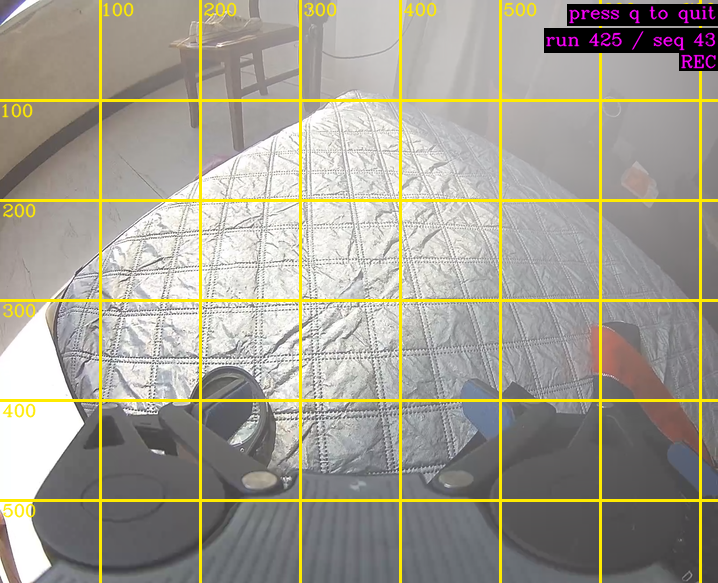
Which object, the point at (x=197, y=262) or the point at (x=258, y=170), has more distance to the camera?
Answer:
point at (x=258, y=170)
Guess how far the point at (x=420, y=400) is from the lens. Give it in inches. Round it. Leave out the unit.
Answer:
10
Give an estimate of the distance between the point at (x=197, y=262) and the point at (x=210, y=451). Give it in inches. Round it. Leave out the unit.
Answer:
12
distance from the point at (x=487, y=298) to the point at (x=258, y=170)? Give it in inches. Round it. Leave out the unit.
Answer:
13
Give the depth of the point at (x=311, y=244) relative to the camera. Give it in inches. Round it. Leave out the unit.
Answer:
14
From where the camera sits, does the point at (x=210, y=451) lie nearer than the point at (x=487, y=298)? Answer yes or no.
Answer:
yes
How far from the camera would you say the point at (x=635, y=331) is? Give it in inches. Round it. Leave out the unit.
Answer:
12
